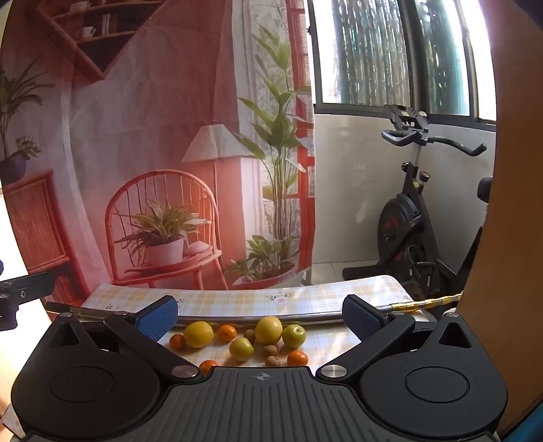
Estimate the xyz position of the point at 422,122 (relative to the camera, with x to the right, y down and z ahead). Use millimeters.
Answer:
(818, -586, 988)

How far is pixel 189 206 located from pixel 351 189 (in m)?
1.047

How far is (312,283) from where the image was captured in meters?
1.489

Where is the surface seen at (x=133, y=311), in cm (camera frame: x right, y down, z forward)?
(-33.6, 19.3, 58.9)

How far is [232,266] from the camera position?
40.95 inches

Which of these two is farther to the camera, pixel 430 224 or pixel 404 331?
pixel 430 224

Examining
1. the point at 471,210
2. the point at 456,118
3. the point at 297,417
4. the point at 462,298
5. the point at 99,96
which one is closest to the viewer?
the point at 297,417

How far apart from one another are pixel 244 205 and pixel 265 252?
0.240 metres

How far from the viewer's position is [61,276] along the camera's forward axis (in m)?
0.639

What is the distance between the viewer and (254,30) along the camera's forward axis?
0.722m

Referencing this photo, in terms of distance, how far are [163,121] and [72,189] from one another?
35.3 cm

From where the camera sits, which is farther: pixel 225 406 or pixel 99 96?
pixel 99 96

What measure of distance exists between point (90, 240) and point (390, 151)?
161.2cm

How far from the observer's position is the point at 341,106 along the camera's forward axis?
1357 mm

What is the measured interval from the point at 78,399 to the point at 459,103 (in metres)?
1.711

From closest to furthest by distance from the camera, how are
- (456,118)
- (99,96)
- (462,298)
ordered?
(462,298)
(99,96)
(456,118)

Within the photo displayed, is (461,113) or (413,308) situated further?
(461,113)

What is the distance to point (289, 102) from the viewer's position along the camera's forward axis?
914 millimetres

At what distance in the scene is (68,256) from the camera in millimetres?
642

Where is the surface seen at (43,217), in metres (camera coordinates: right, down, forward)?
(-0.664, -0.065, 0.559)

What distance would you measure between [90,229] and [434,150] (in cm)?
166.4

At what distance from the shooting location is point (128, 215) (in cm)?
73.2

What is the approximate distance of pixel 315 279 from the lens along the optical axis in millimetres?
1525
